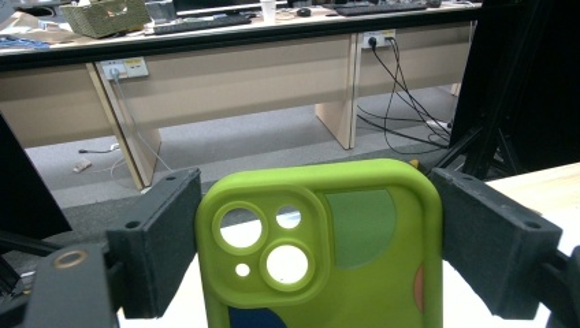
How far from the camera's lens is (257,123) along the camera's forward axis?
2247 millimetres

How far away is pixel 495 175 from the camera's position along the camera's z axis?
4.624 ft

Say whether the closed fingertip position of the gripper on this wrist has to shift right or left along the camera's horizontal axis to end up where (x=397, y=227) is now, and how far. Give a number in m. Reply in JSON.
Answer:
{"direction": "right", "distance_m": 0.019}

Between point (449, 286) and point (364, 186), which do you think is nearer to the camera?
point (364, 186)

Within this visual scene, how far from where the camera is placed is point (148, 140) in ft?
5.688

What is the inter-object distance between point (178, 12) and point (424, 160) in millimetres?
1542

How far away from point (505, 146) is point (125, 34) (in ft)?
5.645

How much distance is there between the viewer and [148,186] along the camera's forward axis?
1.647 metres

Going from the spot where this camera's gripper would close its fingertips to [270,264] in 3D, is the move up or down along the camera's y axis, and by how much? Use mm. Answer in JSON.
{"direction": "down", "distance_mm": 20}

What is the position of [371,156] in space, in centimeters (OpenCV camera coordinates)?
(47.0, -4.7, 170.9)

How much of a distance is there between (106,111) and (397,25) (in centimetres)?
127.6

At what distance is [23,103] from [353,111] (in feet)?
5.137

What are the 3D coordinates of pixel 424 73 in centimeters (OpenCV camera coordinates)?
(75.4, -51.1, 164.9)

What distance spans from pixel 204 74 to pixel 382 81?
942 millimetres

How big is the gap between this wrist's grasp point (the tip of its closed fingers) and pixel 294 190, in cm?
3.7

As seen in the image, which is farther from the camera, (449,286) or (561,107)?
(561,107)

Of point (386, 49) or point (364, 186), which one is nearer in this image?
point (364, 186)

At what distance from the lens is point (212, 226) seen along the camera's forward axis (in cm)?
7.8

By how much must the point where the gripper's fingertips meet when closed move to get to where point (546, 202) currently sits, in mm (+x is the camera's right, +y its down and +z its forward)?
(362, 48, 313)

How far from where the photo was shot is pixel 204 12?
61.59 inches

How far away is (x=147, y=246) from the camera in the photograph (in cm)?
6.2

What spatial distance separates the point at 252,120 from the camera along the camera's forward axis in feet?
7.497

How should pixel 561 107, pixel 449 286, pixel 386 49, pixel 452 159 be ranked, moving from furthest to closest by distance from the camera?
1. pixel 386 49
2. pixel 452 159
3. pixel 561 107
4. pixel 449 286

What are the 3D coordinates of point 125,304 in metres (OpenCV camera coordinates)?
(-0.036, 0.031, 0.065)

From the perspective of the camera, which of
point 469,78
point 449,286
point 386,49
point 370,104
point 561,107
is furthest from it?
point 370,104

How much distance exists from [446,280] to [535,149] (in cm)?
119.8

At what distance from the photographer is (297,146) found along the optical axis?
6.219 feet
